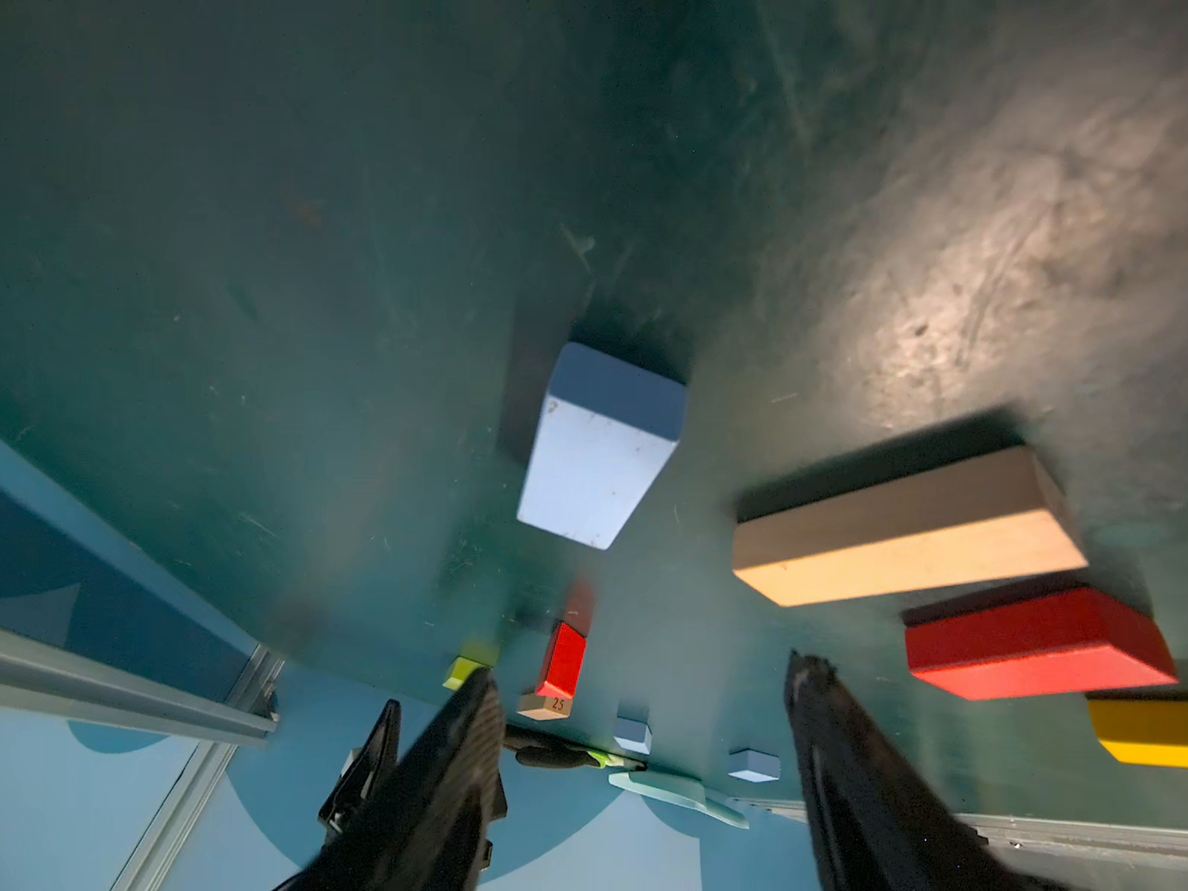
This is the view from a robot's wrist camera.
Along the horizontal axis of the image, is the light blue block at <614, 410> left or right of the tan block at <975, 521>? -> Left.
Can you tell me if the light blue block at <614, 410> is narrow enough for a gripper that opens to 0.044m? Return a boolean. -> True
